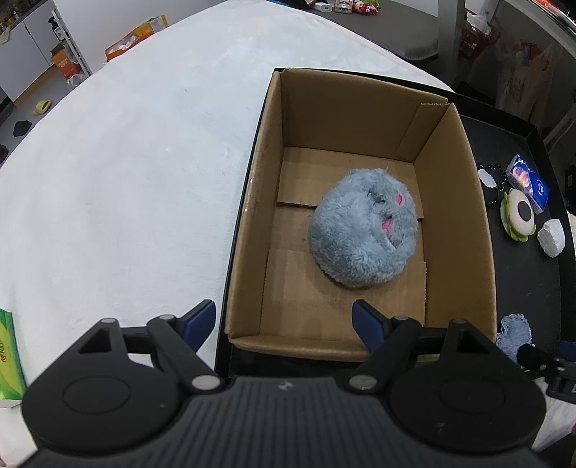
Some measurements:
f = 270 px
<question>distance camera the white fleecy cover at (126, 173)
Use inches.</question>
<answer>About 11.0in.</answer>
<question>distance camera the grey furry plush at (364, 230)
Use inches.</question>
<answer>About 6.4in.</answer>
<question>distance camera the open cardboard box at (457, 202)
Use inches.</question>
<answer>About 6.8in.</answer>
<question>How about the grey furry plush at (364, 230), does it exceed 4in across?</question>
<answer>No.</answer>
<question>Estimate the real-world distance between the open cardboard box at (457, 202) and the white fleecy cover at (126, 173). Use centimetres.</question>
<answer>About 34.6cm.</answer>
